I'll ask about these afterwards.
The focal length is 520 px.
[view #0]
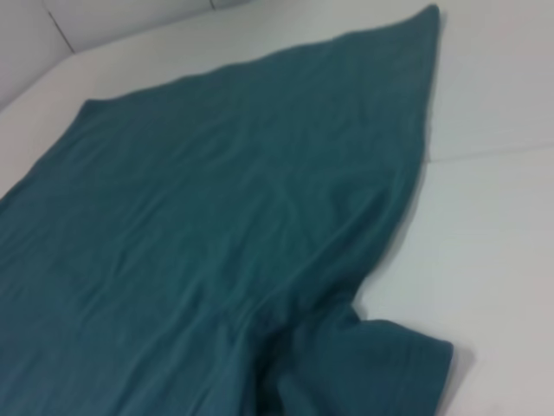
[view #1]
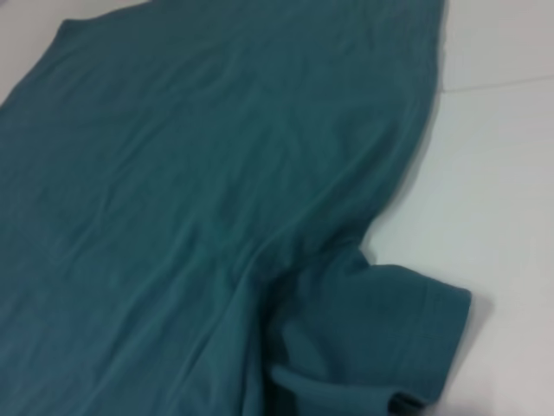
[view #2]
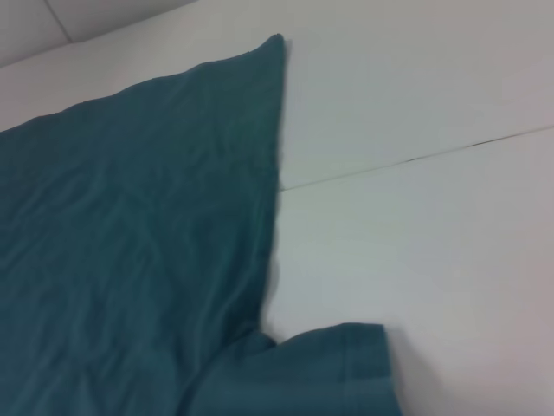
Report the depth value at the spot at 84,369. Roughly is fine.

I'd estimate 33 centimeters.

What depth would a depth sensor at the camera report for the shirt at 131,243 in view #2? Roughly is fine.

I'd estimate 42 centimeters.

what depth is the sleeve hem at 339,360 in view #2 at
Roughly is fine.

It's 28 centimeters away.

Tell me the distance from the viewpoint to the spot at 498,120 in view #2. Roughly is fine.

38 centimeters, roughly.

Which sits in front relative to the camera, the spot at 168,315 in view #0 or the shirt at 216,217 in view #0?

The spot at 168,315 in view #0 is the nearer one.

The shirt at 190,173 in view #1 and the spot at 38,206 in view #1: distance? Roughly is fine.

14 centimeters

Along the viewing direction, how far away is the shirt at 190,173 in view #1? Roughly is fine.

Around 40 centimeters.

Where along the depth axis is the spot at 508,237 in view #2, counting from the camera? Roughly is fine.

Approximately 30 centimeters.

